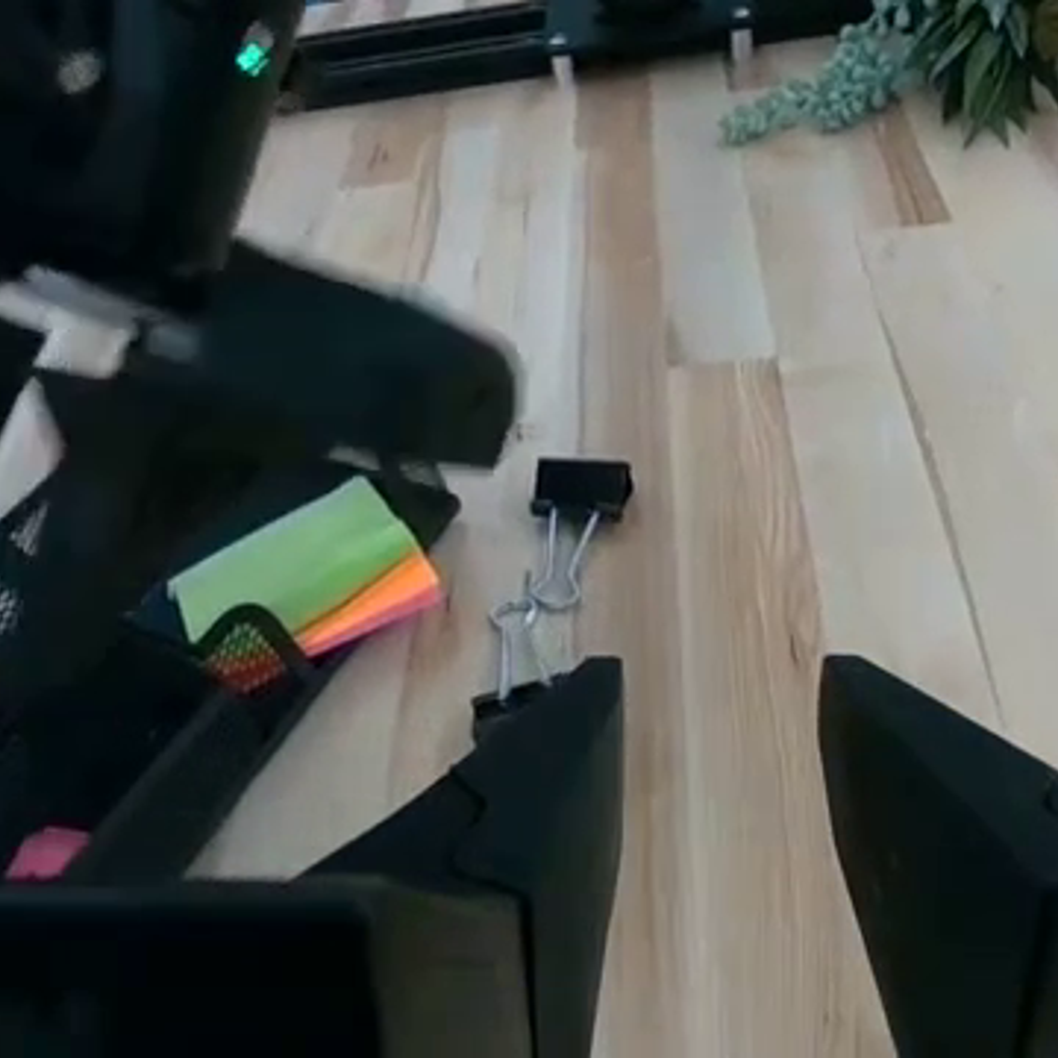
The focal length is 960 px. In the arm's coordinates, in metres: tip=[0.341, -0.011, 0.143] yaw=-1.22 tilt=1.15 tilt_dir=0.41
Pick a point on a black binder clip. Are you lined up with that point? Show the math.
Black binder clip: at (559, 559)
Spot straight below the gripper: below the image
Gap right in the image ≈ -0.057 m
Gap up in the image ≈ 0.162 m
Image right, in the arm's axes = (cos(yaw), sin(yaw)) = (cos(-1.22), sin(-1.22)) = (0.344, -0.939)
Image up, in the arm's axes = (-sin(yaw), cos(yaw)) = (0.939, 0.344)
Move = gap right × image right + gap up × image up = -0.057 × (0.344, -0.939) + 0.162 × (0.939, 0.344) = (0.133, 0.109) m
New position = tip + move = (0.341, -0.011) + (0.133, 0.109) = (0.474, 0.098) m
Distance to move = √(0.133² + 0.109²) = 0.172 m
Lined up (within 0.02 m)? 0.172 ≥ 0.02, so no
